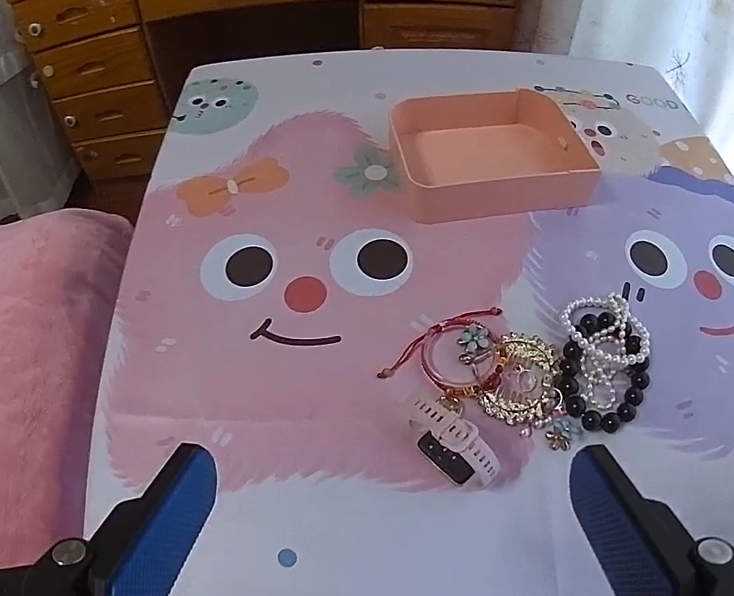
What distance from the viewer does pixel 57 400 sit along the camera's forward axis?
1.791 feet

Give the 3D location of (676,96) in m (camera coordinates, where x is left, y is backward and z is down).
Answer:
(-0.453, -0.596, -0.303)

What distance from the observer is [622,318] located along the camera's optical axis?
1.268 feet

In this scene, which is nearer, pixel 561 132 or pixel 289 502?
pixel 289 502

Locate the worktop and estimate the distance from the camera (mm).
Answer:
(342, 575), 300 mm

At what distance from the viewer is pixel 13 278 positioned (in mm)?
628

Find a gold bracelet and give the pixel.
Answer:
(522, 384)

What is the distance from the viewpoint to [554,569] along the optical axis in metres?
0.294

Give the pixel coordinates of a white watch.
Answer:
(456, 441)

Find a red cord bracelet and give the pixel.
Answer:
[448,351]

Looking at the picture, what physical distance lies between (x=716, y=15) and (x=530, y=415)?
22.31 inches

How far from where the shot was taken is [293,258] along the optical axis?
0.443 meters

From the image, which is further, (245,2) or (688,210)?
(245,2)

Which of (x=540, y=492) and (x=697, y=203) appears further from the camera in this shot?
(x=697, y=203)

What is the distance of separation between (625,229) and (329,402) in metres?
0.334

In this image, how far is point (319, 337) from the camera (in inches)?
15.71

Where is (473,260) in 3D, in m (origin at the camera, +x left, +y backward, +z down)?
(-0.094, -0.437, -0.033)

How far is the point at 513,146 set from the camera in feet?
1.692

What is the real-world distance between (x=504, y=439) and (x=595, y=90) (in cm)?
50.1

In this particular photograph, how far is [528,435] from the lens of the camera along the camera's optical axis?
0.349 metres

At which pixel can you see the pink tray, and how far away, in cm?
[493,156], 50.8 cm

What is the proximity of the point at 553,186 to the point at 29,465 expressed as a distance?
2.170 feet
